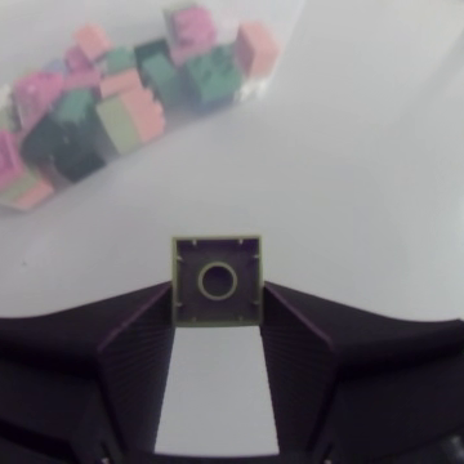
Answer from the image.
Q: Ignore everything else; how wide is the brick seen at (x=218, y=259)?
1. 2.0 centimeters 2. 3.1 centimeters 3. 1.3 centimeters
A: 2
